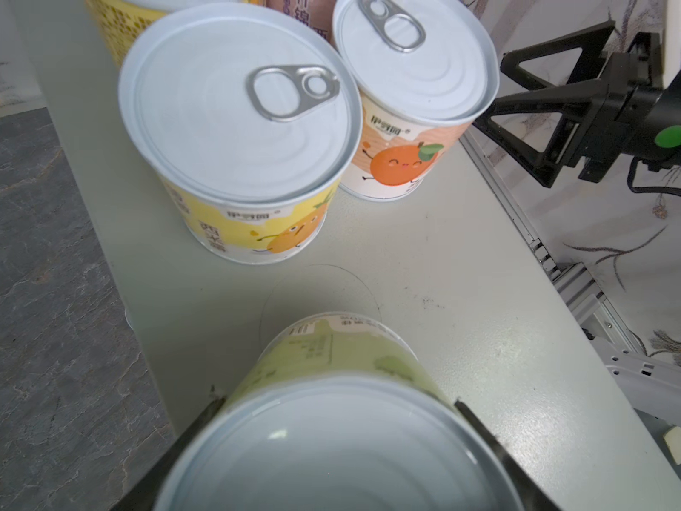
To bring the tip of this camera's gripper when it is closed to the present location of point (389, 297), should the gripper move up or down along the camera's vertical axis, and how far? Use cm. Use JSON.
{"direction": "up", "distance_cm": 2.9}

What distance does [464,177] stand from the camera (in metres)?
0.183

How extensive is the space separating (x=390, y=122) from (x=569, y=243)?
0.749 m

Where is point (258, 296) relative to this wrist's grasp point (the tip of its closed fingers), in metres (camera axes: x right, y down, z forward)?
(-0.037, -0.032, 0.039)

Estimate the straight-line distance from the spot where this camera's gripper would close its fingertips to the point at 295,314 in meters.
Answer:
0.051

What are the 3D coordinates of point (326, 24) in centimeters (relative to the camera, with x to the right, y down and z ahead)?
(-0.7, -10.2, 13.3)

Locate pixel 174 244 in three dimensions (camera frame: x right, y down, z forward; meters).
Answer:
(-0.077, -0.005, 0.132)

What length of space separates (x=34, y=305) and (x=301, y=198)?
0.524 meters

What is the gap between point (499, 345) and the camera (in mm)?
156

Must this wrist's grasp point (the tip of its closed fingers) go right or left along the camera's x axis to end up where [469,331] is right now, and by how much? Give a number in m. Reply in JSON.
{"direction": "right", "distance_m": 0.071}

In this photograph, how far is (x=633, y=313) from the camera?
0.611 metres

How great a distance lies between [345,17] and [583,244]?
2.469 ft

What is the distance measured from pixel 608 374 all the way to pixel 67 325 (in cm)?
58.7

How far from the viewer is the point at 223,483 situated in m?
0.059

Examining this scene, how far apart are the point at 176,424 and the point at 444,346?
0.126 meters

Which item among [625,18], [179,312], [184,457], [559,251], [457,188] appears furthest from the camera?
[559,251]

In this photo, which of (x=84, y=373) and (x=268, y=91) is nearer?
(x=268, y=91)

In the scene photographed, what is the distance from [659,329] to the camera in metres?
0.581

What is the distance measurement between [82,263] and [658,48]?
2.187 ft

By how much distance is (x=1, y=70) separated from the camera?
17.58 inches

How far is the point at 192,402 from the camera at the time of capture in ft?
0.382

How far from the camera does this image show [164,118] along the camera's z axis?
0.084 m

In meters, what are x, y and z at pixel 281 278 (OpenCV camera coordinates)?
(-0.029, 0.010, 0.139)

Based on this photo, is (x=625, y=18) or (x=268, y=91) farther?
(x=625, y=18)

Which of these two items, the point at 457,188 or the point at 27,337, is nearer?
the point at 457,188

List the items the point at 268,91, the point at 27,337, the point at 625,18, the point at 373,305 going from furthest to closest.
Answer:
the point at 625,18 → the point at 27,337 → the point at 373,305 → the point at 268,91

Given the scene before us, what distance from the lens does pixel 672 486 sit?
15.8cm
